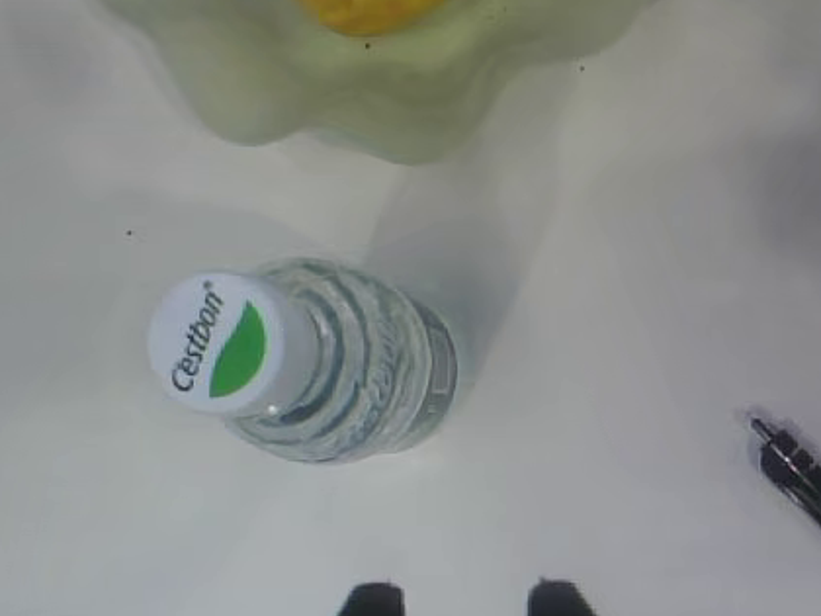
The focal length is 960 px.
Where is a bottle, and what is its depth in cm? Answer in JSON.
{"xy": [319, 362], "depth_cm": 22.3}
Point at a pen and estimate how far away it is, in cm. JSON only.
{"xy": [788, 462], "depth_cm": 34.4}
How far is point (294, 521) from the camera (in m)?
0.385
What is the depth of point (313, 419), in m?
0.236
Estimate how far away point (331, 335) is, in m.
0.230
